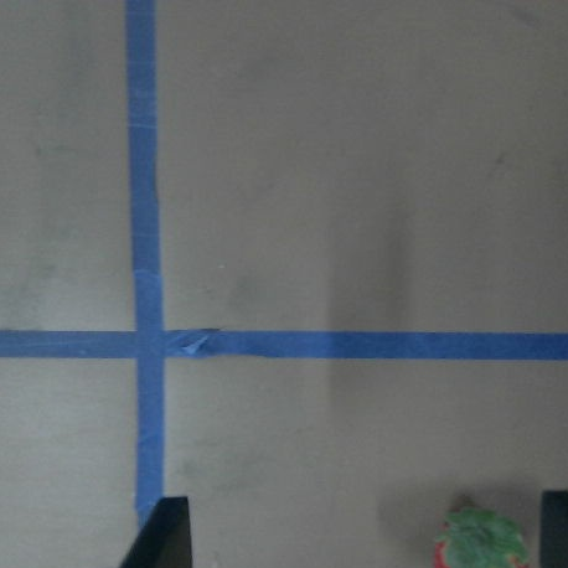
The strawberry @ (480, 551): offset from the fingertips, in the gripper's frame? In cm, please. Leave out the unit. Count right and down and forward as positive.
4.2, 3.0, 3.1
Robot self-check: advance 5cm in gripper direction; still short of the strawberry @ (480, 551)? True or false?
False
